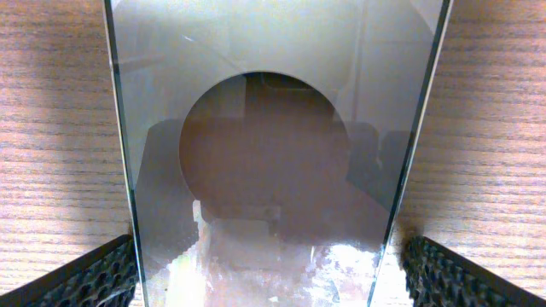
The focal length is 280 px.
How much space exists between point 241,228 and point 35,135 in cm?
6.8

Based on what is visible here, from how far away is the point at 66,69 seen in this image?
0.248 ft

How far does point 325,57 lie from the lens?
0.069m

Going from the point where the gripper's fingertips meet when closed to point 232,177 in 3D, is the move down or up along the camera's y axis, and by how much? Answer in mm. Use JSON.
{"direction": "up", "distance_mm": 26}

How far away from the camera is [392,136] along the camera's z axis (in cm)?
7.9

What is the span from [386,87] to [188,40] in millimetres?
53

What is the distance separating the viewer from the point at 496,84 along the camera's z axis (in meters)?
0.076

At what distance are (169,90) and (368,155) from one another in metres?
0.058

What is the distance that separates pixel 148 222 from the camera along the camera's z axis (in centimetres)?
8.9

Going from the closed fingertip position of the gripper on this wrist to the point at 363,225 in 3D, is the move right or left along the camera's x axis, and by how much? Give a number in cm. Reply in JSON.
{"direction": "right", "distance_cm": 2.9}

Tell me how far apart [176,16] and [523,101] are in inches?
3.79

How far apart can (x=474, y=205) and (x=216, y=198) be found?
0.084 m

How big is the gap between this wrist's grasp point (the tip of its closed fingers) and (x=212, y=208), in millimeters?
26

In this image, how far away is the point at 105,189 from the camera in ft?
0.290

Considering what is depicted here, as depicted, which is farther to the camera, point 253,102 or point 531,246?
point 531,246

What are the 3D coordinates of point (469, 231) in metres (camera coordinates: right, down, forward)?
(0.066, 0.026, 0.093)

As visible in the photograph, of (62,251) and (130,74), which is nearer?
(130,74)

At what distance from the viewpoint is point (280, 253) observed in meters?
0.092

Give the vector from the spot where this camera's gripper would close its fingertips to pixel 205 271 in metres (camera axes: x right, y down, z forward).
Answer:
(-0.023, 0.007, 0.000)

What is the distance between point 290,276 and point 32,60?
101mm

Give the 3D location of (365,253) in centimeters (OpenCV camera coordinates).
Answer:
(3.0, 3.4, 9.3)

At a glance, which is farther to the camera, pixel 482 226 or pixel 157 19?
pixel 482 226

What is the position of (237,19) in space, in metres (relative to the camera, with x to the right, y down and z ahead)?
(-0.009, -0.032, 0.065)

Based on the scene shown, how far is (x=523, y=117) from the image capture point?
0.260ft

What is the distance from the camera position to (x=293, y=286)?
0.097 metres
